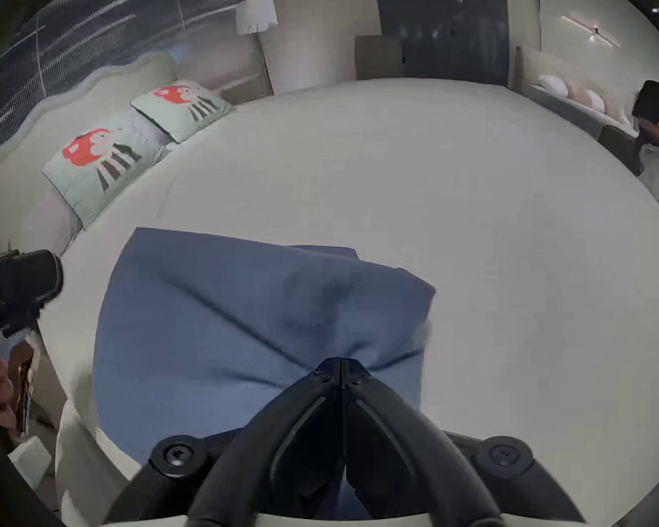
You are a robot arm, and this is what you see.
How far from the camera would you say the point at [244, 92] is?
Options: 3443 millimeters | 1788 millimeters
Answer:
1788 millimeters
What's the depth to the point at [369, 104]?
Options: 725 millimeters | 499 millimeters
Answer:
499 millimeters
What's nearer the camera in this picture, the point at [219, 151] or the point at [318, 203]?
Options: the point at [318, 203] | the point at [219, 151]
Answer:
the point at [318, 203]
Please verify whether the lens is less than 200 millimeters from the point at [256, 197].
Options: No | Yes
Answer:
No
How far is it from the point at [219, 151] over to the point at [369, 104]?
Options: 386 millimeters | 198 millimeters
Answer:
386 millimeters
